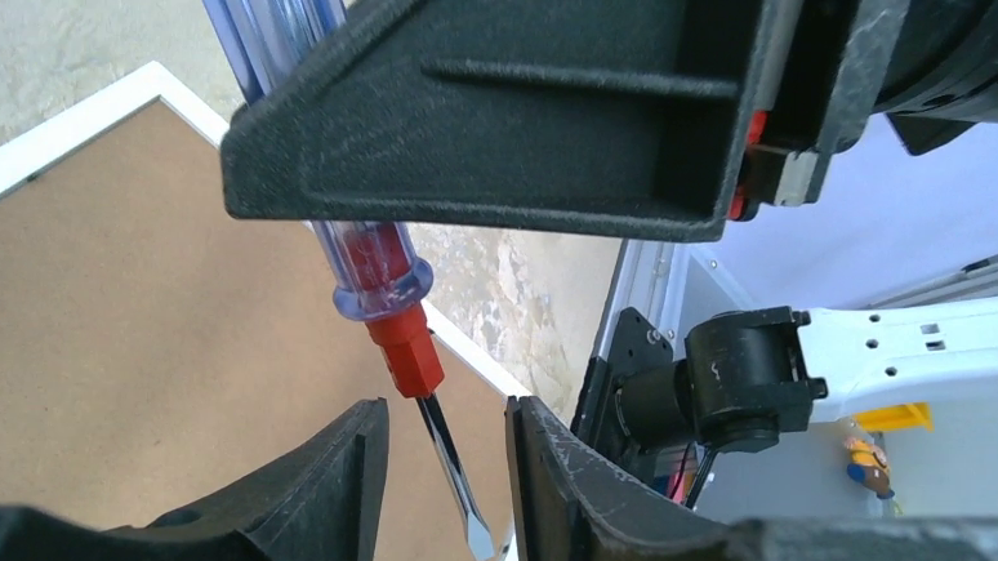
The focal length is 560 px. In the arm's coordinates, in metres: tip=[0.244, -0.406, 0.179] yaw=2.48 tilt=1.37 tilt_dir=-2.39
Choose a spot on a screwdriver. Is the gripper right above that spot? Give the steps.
Screwdriver: at (271, 31)
Where the gripper would land: (261, 492)
Offset right in the picture ≈ -0.073 m
Offset up in the picture ≈ 0.028 m
Picture right, in the arm's axes = (cos(yaw), sin(yaw)) = (cos(2.48), sin(2.48)) = (-0.789, 0.614)
Picture up, in the arm's axes = (-sin(yaw), cos(yaw)) = (-0.614, -0.789)
Move = offset right × picture right + offset up × picture up = -0.073 × (-0.789, 0.614) + 0.028 × (-0.614, -0.789) = (0.040, -0.067) m
Target = tip + move = (0.244, -0.406) + (0.040, -0.067) = (0.284, -0.473) m
Distance to move = √(0.040² + (-0.067)²) = 0.078 m
Lined up (within 0.02 m)? 0.078 ≥ 0.02, so no
